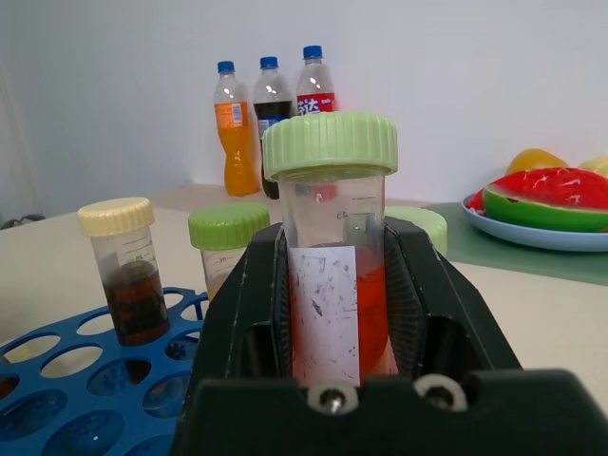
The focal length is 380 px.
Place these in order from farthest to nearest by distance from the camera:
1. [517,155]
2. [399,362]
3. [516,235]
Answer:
1. [517,155]
2. [516,235]
3. [399,362]

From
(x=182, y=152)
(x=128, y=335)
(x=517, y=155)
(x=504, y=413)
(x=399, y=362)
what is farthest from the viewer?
(x=182, y=152)

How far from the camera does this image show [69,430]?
0.476ft

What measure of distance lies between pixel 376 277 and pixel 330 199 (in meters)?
0.021

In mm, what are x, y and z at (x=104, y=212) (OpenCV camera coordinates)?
(-90, -7, 171)

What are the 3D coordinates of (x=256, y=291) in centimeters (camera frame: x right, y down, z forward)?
(-0.8, 1.2, 7.0)

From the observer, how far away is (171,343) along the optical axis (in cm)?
19.5

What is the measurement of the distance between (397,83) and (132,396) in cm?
54.0

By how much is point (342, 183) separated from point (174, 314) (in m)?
0.174

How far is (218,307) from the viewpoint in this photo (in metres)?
0.068

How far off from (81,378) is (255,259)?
0.473 feet

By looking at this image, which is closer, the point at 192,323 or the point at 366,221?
the point at 366,221

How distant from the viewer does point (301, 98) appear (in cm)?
60.5

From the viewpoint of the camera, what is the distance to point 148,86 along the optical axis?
34.14 inches

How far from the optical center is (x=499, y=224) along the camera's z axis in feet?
1.204

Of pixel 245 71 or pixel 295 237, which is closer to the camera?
pixel 295 237

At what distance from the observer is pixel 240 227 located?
143 mm

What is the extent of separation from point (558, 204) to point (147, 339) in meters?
0.363

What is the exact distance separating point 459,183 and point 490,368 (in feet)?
1.742

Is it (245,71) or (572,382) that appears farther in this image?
(245,71)

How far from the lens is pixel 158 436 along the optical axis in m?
0.136

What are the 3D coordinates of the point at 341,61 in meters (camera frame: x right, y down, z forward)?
(0.066, -0.269, 0.597)

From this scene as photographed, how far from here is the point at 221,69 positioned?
0.680m
